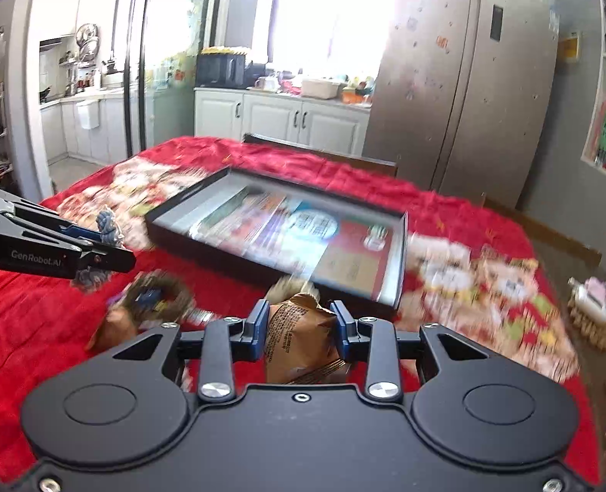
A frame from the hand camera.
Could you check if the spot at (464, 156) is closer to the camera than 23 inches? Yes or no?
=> No
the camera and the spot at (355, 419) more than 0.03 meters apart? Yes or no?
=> Yes
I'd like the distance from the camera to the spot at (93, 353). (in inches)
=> 8.1
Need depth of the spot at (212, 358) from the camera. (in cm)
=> 7.0
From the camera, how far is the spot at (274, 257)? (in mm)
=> 355
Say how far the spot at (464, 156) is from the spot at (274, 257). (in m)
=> 1.305
